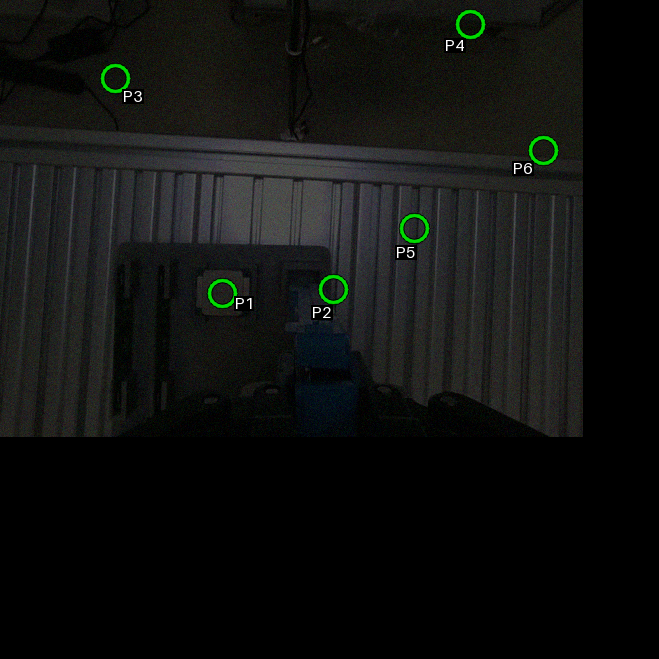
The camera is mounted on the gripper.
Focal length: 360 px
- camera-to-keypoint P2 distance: 35 centimeters
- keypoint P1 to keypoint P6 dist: 132 centimeters
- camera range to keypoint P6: 122 centimeters
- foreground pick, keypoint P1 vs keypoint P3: Keypoint P1
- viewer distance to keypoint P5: 36 centimeters
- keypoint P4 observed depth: 115 centimeters
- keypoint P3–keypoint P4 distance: 118 centimeters
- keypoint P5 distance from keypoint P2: 10 centimeters
